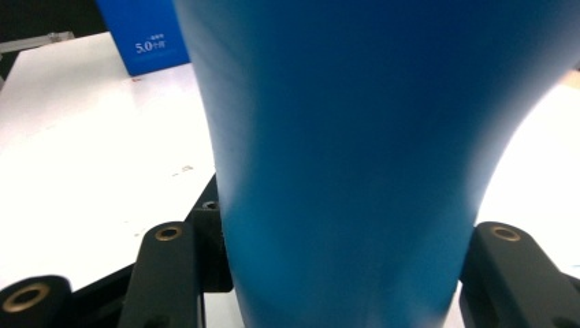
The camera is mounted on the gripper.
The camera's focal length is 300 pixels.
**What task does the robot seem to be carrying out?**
Grasping or moving an object

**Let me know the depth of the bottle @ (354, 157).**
4.4 cm

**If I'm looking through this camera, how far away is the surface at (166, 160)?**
23.3 cm

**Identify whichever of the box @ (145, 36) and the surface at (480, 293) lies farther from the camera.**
the box @ (145, 36)

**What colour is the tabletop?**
White

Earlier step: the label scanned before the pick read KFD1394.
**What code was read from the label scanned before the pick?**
The label scanned before the pick read KFD1394.

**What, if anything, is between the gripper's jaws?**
A smooth, rounded blue object

